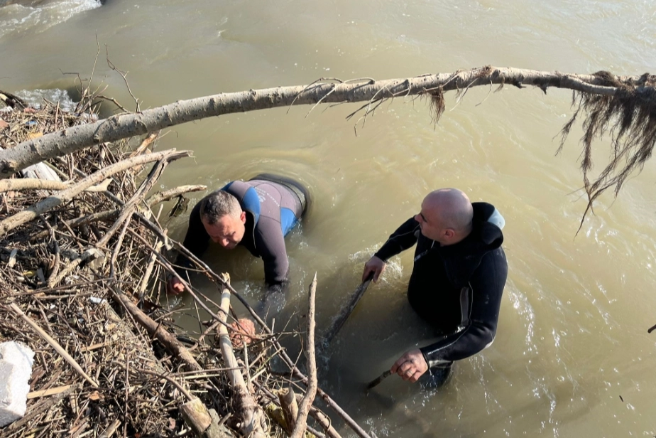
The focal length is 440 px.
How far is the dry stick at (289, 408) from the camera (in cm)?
225.2
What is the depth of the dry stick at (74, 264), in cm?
307.2
